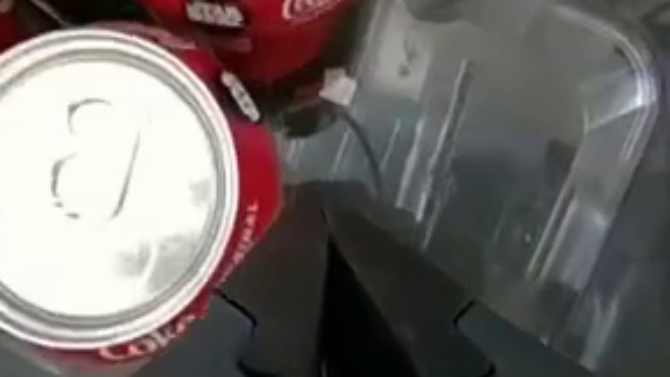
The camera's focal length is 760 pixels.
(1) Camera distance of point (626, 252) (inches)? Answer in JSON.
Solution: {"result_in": 10.2}
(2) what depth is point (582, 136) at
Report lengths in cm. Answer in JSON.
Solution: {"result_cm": 26.1}
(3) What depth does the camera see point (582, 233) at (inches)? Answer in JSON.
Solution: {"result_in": 10.2}
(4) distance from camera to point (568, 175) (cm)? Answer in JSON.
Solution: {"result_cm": 26.0}
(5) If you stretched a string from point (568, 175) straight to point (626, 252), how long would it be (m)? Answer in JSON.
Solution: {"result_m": 0.031}
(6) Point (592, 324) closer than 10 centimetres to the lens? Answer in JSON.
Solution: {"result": false}
